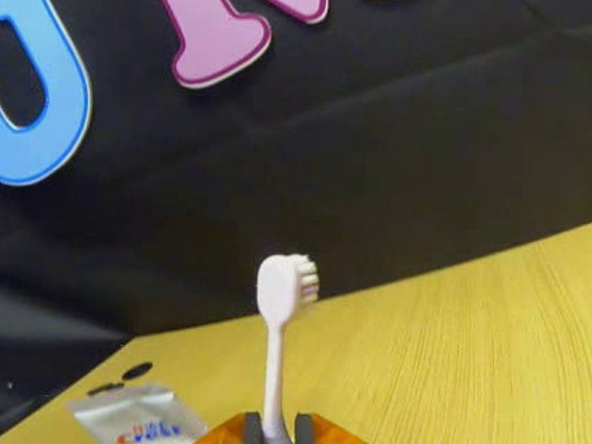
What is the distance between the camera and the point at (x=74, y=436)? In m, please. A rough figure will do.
About 0.40 meters

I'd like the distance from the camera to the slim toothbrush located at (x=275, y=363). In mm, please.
About 150 millimeters

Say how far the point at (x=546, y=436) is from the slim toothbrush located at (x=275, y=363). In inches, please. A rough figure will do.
About 7 inches

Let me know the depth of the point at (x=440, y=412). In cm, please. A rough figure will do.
About 26 centimeters

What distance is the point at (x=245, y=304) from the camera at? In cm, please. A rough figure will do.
About 59 centimeters

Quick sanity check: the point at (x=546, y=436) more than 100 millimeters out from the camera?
Yes

